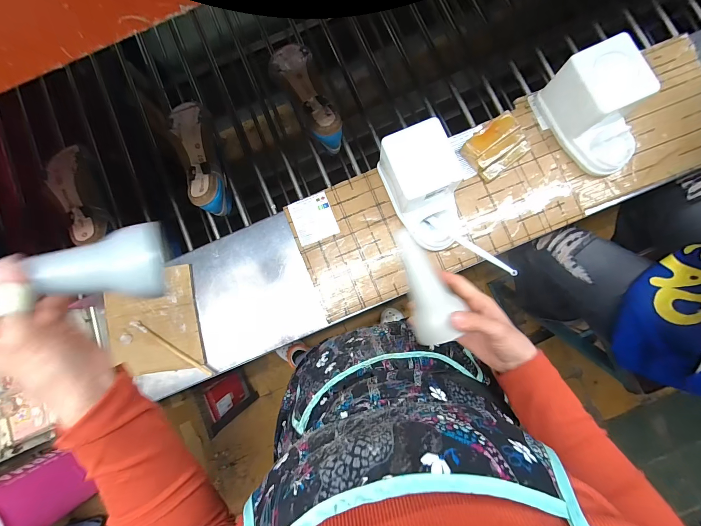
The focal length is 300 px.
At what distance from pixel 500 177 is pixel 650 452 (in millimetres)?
1476

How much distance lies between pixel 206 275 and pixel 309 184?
1.510 feet

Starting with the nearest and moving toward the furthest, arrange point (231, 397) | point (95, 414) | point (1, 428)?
point (95, 414)
point (1, 428)
point (231, 397)

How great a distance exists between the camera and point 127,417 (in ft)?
0.856

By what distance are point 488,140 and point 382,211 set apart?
0.221 meters

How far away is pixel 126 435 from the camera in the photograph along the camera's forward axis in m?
0.258

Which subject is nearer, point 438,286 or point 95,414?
point 95,414

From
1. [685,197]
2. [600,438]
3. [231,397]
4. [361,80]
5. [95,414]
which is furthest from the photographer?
[231,397]

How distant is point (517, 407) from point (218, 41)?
4.153ft

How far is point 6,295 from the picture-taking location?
0.694 feet

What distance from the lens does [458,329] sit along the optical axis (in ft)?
1.048

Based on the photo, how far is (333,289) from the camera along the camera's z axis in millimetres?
550

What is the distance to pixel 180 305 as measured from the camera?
564 mm

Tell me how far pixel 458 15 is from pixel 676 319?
3.304ft

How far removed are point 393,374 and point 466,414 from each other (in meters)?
0.115

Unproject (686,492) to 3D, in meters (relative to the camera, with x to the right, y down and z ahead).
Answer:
(1.321, 0.899, 1.174)

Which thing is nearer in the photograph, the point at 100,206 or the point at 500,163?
the point at 500,163

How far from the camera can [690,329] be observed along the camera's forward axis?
0.537 m

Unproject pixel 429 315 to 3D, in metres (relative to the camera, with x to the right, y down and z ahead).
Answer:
(0.090, 0.060, 0.340)

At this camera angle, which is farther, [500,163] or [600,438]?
[500,163]

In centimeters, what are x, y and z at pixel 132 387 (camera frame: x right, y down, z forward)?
(-19.6, 11.2, 26.9)

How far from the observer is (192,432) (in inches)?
33.25

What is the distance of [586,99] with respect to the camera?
1.547 feet
